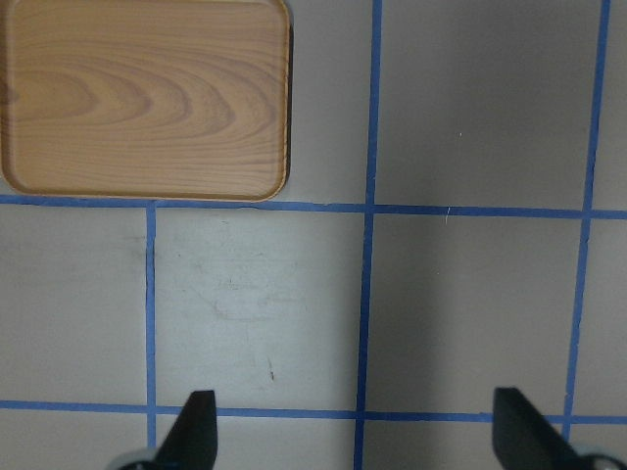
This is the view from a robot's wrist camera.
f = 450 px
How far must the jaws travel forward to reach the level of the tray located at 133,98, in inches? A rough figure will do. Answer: 14 in.
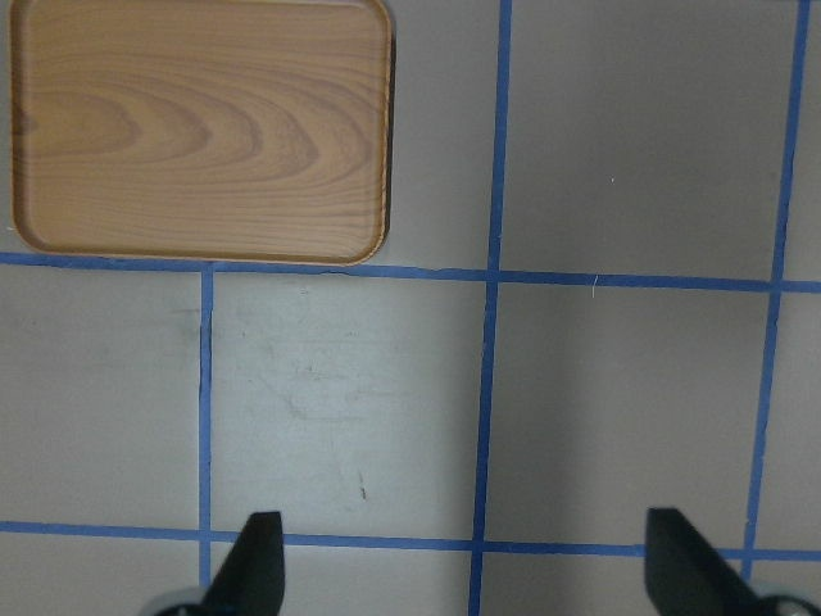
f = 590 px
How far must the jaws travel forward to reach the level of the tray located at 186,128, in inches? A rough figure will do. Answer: 14 in.
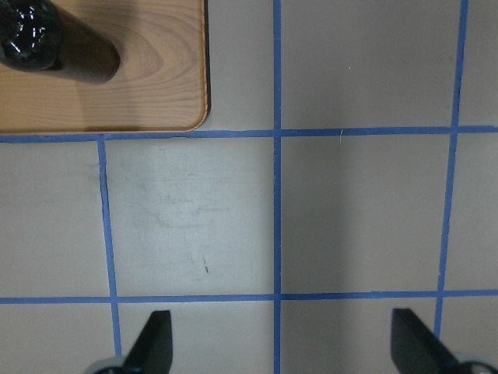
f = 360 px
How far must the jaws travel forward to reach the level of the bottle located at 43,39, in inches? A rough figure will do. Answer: 7 in.
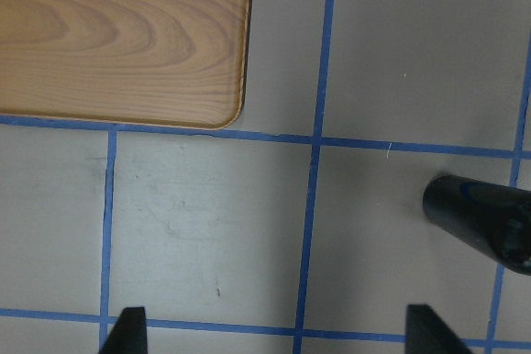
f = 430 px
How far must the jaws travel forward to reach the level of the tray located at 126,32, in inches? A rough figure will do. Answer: 14 in.
